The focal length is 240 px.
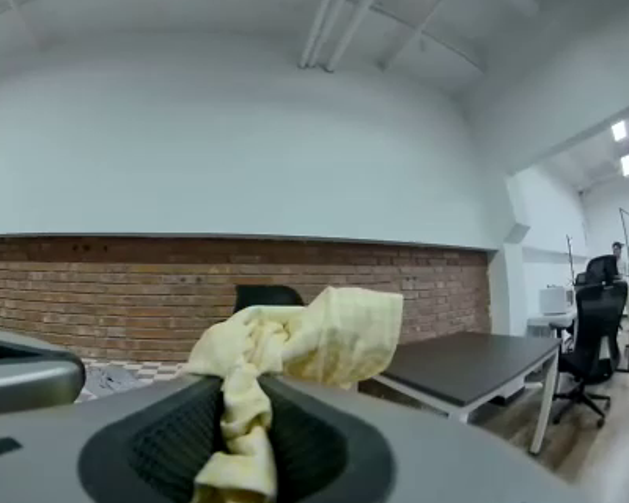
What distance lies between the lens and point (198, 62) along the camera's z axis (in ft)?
3.888

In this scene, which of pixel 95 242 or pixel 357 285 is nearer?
pixel 95 242

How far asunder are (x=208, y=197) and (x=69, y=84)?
1.258 m

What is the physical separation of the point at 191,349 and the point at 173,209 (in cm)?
71.1

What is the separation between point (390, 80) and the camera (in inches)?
73.90

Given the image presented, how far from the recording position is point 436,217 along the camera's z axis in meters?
1.711

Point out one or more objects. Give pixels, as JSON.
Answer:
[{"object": "dark desk", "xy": [478, 363]}]

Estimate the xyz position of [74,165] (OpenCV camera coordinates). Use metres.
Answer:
(-1.186, -0.478, 0.787)

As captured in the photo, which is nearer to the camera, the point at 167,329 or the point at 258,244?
the point at 167,329

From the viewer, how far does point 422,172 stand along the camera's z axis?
1745 millimetres

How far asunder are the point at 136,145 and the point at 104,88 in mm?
522

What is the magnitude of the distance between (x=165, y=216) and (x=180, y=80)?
35.27 inches

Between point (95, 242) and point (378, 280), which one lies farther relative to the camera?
point (378, 280)

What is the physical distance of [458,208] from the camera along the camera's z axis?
6.073 feet

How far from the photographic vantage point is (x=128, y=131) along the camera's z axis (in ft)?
3.078

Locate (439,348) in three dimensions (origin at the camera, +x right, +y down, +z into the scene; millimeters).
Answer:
(775, 561, 1372)

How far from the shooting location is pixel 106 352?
82.3 cm

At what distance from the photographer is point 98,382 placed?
1.701ft
